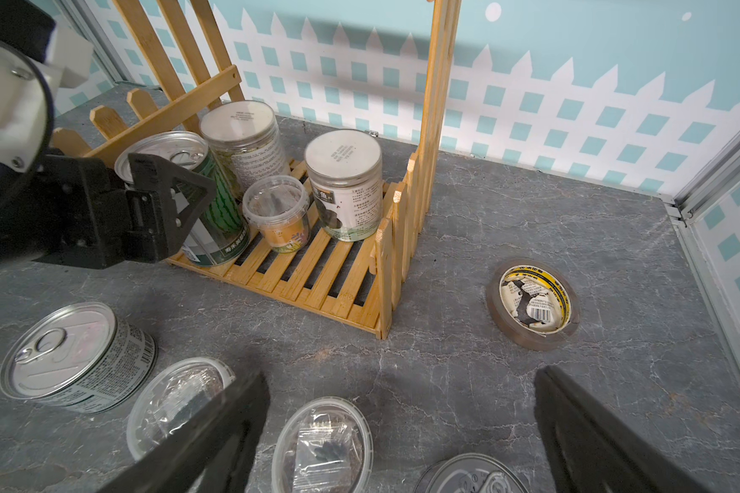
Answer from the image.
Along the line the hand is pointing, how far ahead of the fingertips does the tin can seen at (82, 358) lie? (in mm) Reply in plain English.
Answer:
102mm in the pointing direction.
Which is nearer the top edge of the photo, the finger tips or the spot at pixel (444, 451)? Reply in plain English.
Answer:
The finger tips are closer to the top edge than the spot at pixel (444, 451).
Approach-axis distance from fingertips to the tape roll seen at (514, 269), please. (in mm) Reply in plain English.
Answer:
I'd say 237mm.
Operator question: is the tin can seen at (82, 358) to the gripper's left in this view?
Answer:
Yes.
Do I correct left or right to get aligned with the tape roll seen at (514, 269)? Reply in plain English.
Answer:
Right for the tape roll seen at (514, 269).
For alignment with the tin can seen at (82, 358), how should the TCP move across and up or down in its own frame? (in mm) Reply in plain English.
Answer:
Move 265mm left and 106mm down.
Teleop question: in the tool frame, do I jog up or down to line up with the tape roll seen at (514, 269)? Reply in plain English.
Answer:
Move the gripper down.
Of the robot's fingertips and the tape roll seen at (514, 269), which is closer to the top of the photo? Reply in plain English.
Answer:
The tape roll seen at (514, 269) is nearer the top of the photo than the robot's fingertips.
